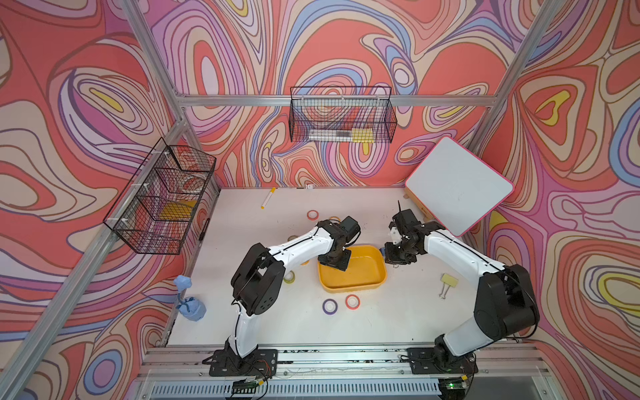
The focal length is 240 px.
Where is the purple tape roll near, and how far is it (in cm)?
(329, 306), 85.7 cm
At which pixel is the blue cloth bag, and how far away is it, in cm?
(194, 309), 78.5 cm
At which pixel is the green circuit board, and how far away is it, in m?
(245, 385), 0.719 m
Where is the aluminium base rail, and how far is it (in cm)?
(380, 371), 74.1 cm
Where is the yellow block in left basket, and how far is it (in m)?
(175, 209), 0.724 m
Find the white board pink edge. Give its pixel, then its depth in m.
(460, 192), 0.978 m
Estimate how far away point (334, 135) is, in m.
0.834
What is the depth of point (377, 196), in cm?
119.1
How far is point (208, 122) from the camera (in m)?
0.991
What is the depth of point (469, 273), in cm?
51.0
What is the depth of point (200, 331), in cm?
83.0
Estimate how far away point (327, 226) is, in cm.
66.6
